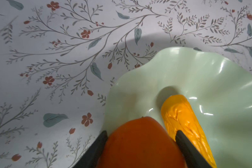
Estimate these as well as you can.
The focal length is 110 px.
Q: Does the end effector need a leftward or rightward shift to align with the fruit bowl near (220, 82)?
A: Right.
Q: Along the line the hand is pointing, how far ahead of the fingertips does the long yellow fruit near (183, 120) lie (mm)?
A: 33 mm.
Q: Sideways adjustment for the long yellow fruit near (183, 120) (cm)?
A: 5.3 cm right.
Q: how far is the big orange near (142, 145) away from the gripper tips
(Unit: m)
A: 0.020 m.
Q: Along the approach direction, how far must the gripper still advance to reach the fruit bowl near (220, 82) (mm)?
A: 65 mm.
